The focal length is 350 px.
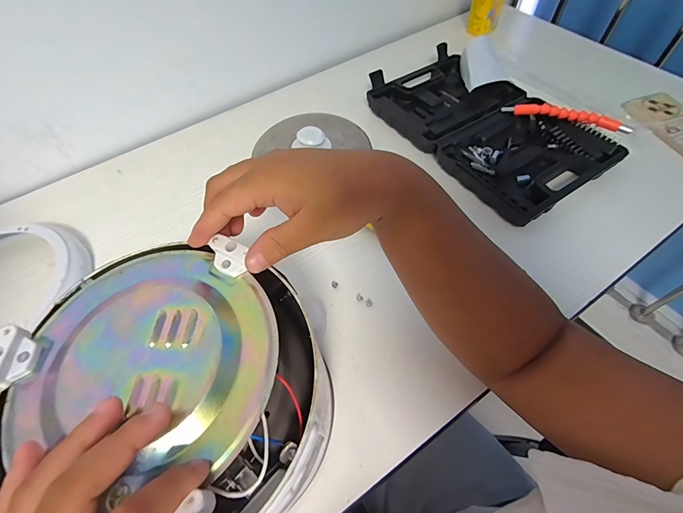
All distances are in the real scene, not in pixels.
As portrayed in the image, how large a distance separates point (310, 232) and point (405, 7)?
1120 millimetres

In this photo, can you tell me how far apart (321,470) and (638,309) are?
1192 mm

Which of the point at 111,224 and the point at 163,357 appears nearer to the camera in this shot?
the point at 163,357

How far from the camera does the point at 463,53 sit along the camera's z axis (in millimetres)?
628

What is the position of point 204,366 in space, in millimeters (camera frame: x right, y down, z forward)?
(-78, 63, 199)

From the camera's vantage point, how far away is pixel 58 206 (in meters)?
0.518

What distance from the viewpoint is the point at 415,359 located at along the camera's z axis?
363 mm

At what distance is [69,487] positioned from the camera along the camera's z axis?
5.53 inches

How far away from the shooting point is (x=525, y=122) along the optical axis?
1.795 ft

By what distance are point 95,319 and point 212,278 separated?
76 millimetres

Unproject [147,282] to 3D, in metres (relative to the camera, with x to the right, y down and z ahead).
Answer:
(-0.131, 0.017, 0.234)

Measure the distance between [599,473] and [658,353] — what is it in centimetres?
111.9

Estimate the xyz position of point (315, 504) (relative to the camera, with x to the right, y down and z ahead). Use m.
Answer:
(-0.023, 0.217, 0.304)

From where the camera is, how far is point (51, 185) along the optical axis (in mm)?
551

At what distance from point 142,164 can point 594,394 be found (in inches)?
25.02

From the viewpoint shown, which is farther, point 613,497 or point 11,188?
point 11,188

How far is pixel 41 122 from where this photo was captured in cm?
50.0

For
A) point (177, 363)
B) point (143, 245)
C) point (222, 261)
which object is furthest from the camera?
point (143, 245)

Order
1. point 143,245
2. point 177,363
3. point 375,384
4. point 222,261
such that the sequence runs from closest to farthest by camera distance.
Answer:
point 177,363 → point 222,261 → point 375,384 → point 143,245

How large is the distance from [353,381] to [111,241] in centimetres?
38.2

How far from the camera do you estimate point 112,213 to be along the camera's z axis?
50.7 centimetres

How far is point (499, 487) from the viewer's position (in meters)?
0.432

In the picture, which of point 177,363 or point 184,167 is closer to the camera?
point 177,363
